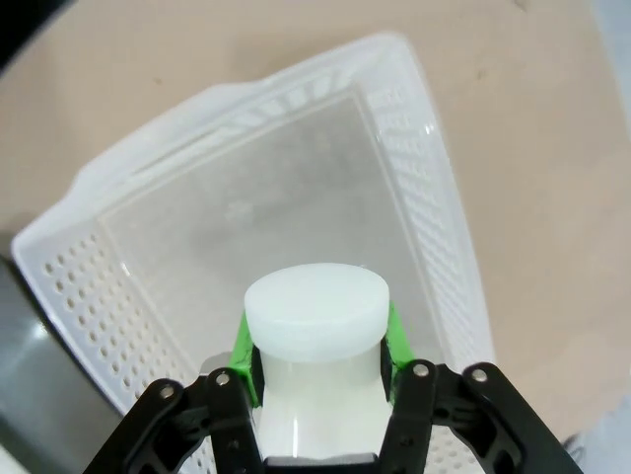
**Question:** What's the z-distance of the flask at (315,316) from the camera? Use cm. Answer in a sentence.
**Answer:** The depth of the flask at (315,316) is 12cm.

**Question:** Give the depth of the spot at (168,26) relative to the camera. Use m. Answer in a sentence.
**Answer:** The spot at (168,26) is at a depth of 0.17m.

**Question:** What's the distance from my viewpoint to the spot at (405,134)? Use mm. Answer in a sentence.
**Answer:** The spot at (405,134) appears at a camera distance of 199mm.

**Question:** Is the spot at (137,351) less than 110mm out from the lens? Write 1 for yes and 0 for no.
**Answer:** 0

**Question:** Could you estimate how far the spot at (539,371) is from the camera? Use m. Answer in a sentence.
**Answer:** The distance from the camera to the spot at (539,371) is 0.27m.

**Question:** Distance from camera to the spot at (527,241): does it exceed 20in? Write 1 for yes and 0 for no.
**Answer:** 0

